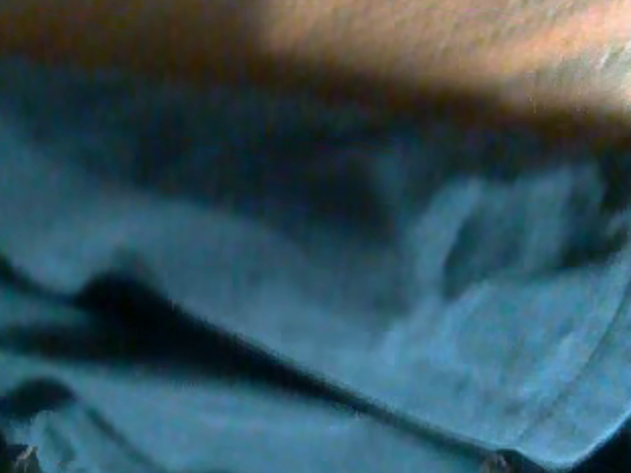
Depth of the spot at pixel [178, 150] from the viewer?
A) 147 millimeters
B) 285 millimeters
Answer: A
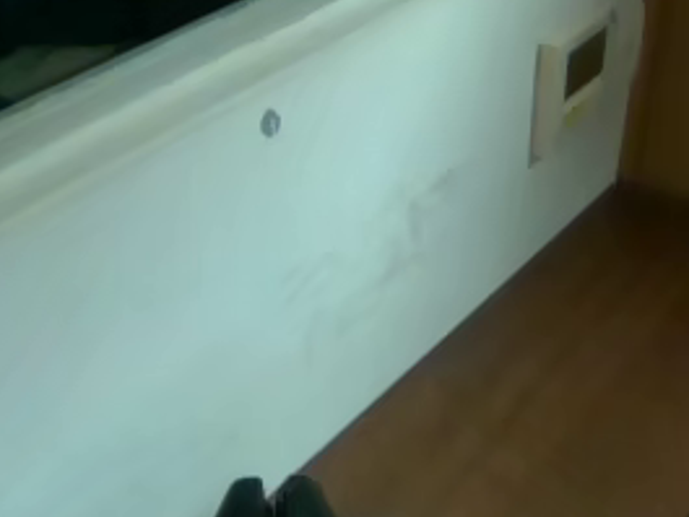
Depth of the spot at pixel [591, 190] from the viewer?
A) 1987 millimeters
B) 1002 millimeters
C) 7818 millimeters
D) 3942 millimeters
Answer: B
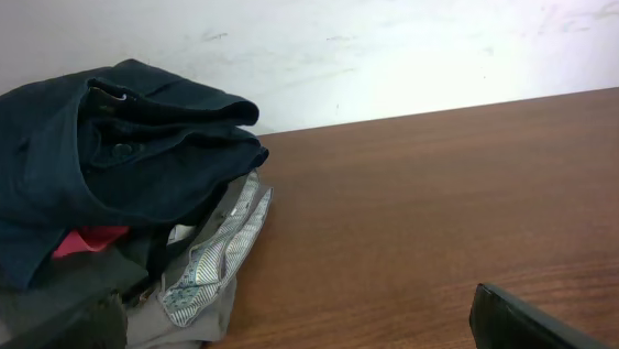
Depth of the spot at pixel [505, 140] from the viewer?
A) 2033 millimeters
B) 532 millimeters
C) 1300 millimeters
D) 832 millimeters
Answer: B
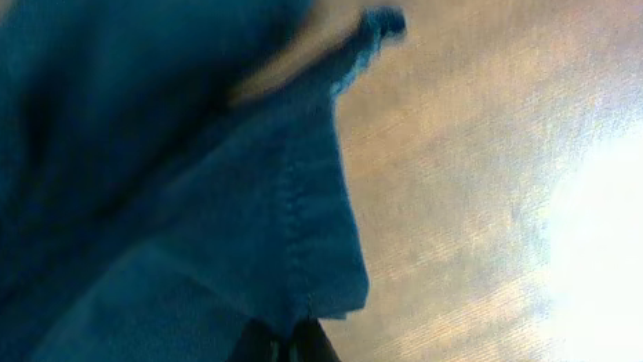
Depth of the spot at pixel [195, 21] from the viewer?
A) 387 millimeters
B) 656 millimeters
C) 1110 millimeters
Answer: A
